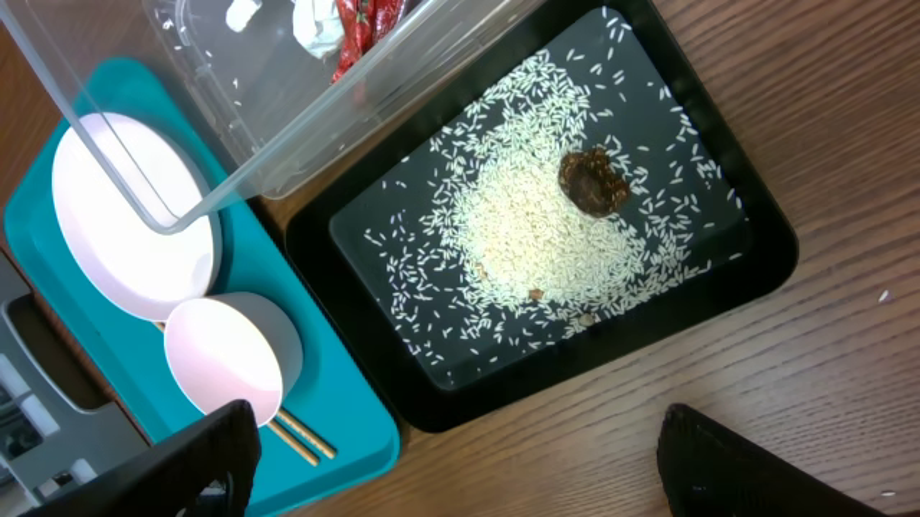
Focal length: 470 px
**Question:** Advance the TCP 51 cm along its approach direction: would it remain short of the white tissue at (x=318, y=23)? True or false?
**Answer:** False.

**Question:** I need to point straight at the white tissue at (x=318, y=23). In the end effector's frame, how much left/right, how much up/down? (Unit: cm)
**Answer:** Left by 8.5 cm / up by 8.3 cm.

